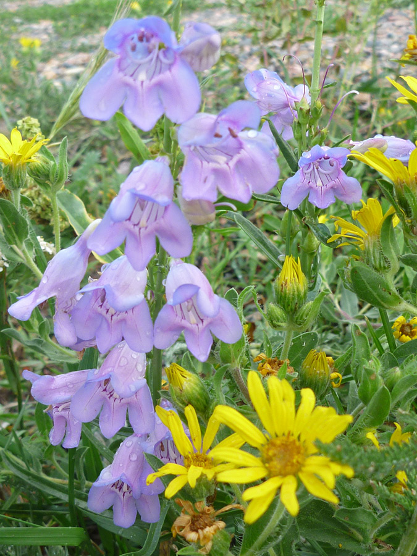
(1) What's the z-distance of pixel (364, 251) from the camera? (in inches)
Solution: 11.0 in
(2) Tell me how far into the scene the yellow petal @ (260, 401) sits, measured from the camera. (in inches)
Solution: 8.6 in
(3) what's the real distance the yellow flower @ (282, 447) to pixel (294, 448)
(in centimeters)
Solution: 0.3 cm
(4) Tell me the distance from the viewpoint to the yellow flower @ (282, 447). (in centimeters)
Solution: 21.5 cm
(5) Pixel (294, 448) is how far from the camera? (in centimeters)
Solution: 21.4 cm
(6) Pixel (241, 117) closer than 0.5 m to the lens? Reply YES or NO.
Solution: YES
